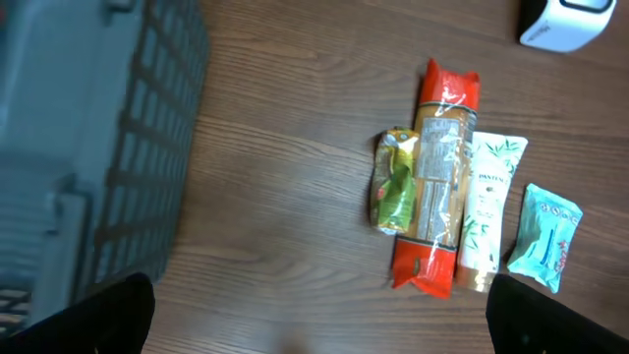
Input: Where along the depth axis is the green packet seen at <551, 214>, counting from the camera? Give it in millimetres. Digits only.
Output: 428
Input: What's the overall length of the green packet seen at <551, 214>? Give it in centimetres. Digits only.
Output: 12.1
